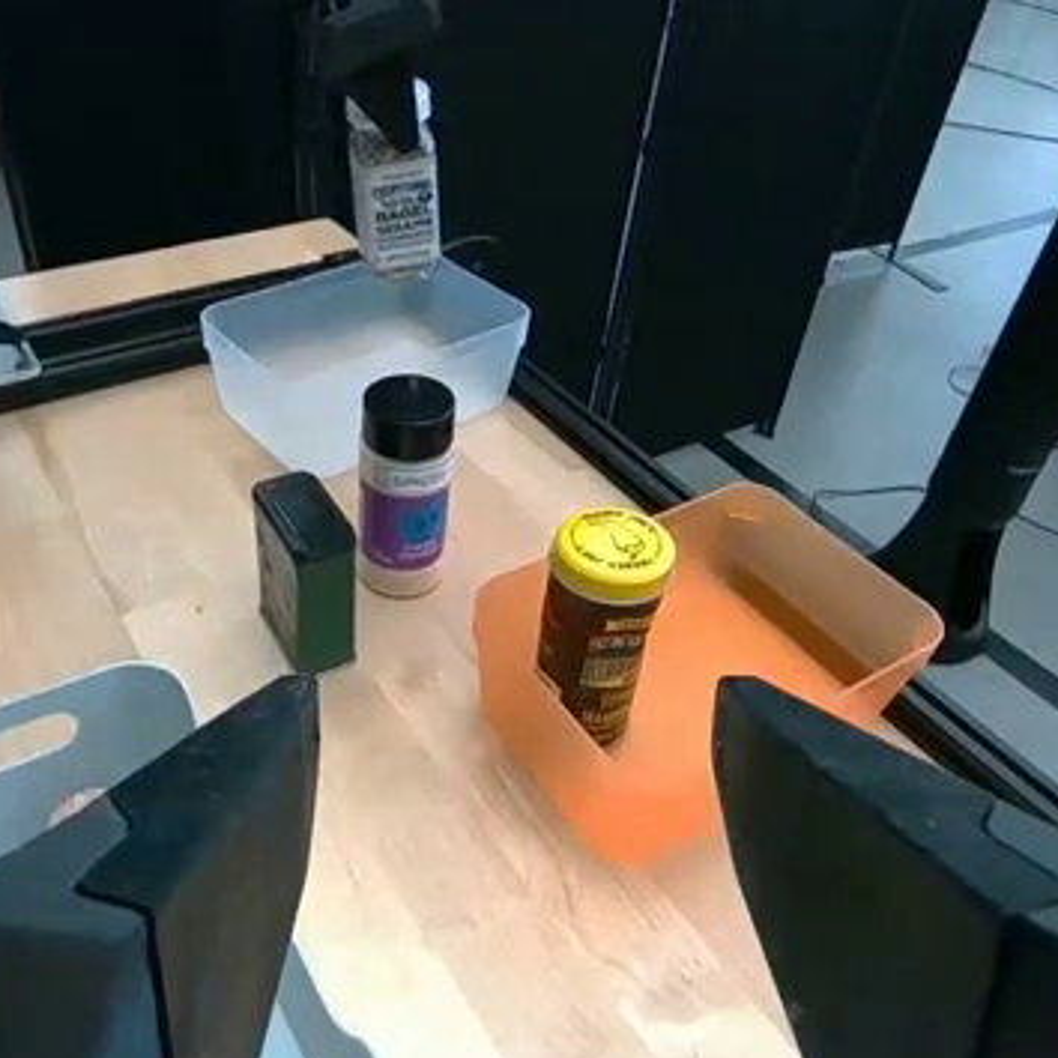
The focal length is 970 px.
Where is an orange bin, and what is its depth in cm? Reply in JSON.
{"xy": [781, 611], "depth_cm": 50.0}
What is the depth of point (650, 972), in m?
0.370
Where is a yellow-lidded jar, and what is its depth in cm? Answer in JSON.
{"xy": [614, 551], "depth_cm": 38.6}
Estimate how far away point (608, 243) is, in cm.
162.5
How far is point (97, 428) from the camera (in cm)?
61.3
